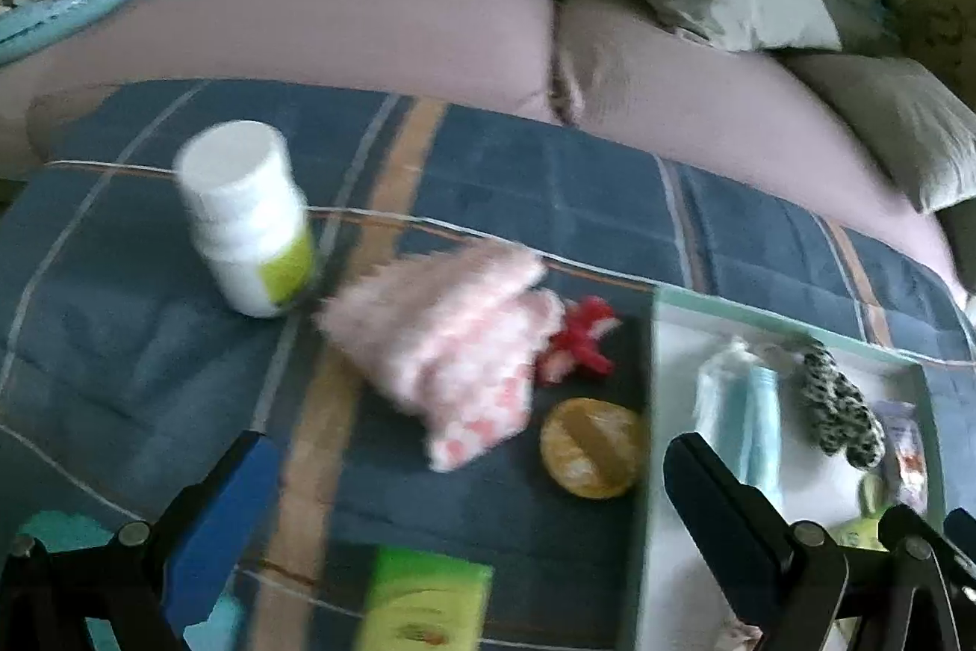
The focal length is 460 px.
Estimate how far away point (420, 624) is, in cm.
14.6
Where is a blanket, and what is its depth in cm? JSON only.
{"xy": [89, 373], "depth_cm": 19.2}
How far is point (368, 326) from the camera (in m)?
0.197
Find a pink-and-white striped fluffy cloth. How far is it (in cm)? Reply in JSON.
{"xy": [446, 332], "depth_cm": 19.1}
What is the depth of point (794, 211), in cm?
35.8
